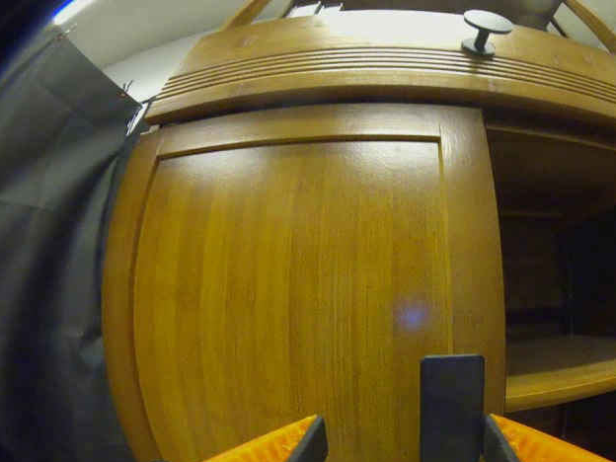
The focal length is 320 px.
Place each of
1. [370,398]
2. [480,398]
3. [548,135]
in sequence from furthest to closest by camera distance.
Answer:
[548,135]
[370,398]
[480,398]

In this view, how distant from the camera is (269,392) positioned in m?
0.162

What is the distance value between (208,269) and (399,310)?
0.382 feet

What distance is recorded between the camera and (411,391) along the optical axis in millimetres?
146

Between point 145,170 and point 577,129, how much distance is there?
13.50 inches

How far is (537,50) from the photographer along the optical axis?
0.188 meters

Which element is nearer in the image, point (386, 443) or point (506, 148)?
point (386, 443)

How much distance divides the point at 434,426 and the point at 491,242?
0.123 meters

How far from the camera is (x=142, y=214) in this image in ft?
0.686

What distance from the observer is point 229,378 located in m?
0.168

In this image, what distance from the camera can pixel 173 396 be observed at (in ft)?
0.564

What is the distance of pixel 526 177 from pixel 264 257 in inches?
11.58

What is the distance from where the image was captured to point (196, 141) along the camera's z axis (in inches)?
8.61

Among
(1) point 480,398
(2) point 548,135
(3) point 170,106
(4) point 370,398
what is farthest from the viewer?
(3) point 170,106

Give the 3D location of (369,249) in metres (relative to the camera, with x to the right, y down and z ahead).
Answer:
(0.034, 0.011, 0.173)

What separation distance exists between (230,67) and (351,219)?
0.642ft

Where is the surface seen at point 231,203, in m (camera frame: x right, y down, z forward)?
(-0.049, -0.020, 0.197)

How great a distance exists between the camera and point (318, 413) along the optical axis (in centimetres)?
15.3

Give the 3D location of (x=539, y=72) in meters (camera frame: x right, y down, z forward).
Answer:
(0.171, -0.160, 0.178)

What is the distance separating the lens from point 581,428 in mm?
284

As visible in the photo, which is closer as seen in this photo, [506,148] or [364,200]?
[364,200]

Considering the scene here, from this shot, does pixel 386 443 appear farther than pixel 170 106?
No

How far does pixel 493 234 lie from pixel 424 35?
0.208 metres
